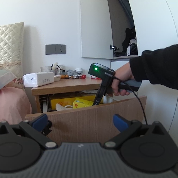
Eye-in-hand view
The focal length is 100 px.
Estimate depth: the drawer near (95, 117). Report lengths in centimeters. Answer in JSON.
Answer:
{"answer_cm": 25.4}
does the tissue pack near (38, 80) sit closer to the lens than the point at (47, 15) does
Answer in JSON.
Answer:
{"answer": true}
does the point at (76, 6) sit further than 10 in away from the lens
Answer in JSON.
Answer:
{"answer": true}
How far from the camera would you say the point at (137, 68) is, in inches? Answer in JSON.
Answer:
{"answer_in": 10.5}
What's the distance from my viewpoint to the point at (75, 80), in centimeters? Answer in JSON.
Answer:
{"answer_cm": 61.5}
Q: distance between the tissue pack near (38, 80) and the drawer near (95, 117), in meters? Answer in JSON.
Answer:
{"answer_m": 0.279}
